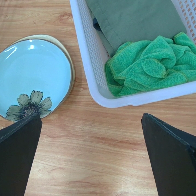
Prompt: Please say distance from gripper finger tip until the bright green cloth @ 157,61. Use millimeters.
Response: 198 millimeters

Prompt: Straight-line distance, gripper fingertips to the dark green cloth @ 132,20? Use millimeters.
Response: 296 millimeters

